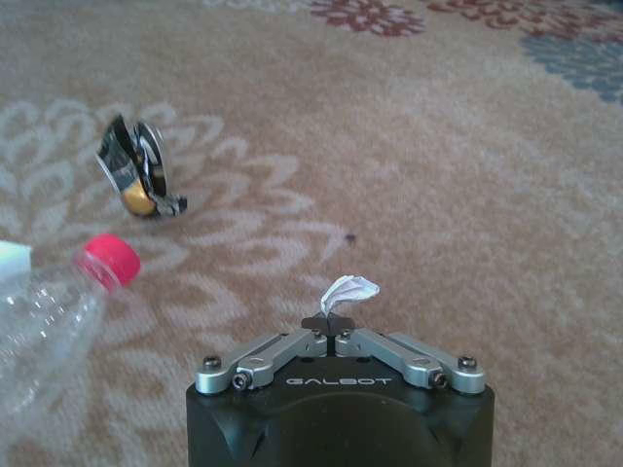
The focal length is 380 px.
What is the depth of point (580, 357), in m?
0.24
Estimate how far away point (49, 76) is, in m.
0.41
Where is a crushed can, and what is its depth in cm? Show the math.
Pixel: (140, 173)
Edges: (116, 116), (156, 216)
Apparent size = √((156 − 116)² + (216 − 116)²) = 108 px
Actual size ≈ 7.5 cm
Depth = focal length × actual size / apparent size = 380 × 7.5 / 108 = 26.4 cm
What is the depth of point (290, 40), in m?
0.56
